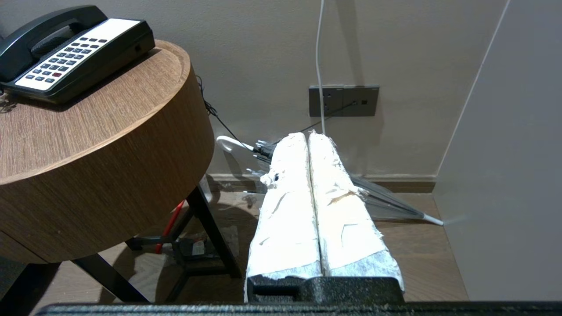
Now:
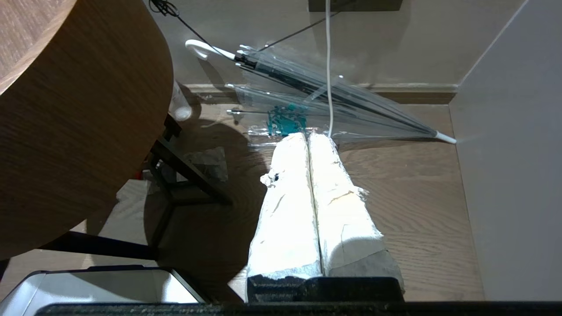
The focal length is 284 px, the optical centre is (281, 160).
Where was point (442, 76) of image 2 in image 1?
[420, 168]
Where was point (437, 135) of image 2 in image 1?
[424, 217]
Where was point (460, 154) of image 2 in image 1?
[449, 234]
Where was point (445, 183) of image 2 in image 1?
[439, 260]
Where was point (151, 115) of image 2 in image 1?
[200, 163]
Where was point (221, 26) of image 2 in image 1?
[245, 126]
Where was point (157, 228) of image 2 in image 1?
[169, 297]
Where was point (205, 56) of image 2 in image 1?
[230, 149]
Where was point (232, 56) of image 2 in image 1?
[252, 148]
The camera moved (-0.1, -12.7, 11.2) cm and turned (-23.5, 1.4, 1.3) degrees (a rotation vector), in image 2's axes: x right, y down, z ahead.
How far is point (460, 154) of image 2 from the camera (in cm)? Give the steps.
In image 1: (449, 234)
Lens distortion: small
Corrected for the turn = (449, 234) rotated by (23.5, -1.4, -1.3) degrees = (437, 112)
Shift in y = 112 - 154 = -42 px
Pixels from centre = 112 - 160 = -48 px
Depth = (focal length * move down - pixels from centre * move ahead) / shift = (284 * (-12.7) - (-48) * 11.2) / (-42) = (-3606.8 - (-537.6)) / (-42) = -3069.2 / (-42) = 73.1 cm
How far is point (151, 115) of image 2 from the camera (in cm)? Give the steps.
In image 1: (200, 163)
Lens distortion: small
Corrected for the turn = (200, 163) rotated by (23.5, -1.4, -1.3) degrees = (184, 42)
Shift in y = 42 - 115 = -73 px
Pixels from centre = 42 - 160 = -118 px
Depth = (focal length * move down - pixels from centre * move ahead) / shift = (284 * (-12.7) - (-118) * 11.2) / (-73) = (-3606.8 - (-1321.6)) / (-73) = -2285.2 / (-73) = 31.3 cm
